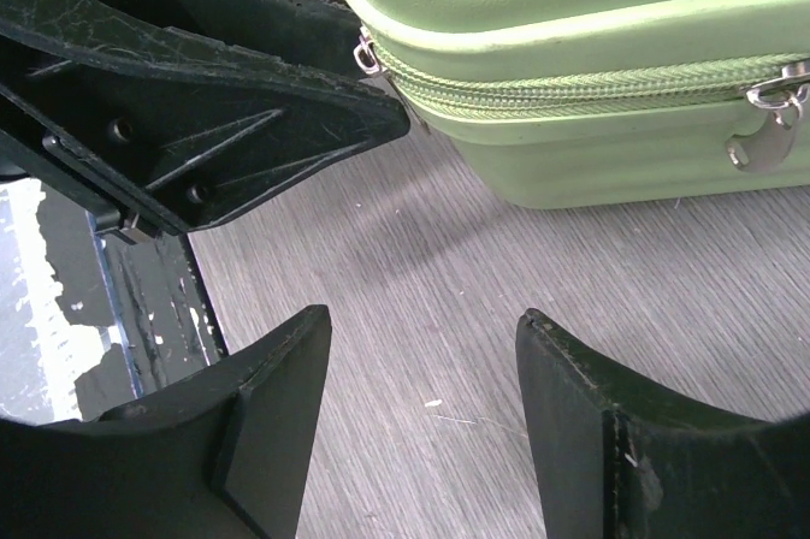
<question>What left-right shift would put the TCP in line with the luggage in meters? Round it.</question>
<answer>right 0.04 m</answer>
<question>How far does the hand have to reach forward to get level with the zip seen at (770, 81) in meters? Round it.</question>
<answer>about 0.01 m</answer>
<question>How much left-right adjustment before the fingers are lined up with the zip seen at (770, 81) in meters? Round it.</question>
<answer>right 0.07 m</answer>
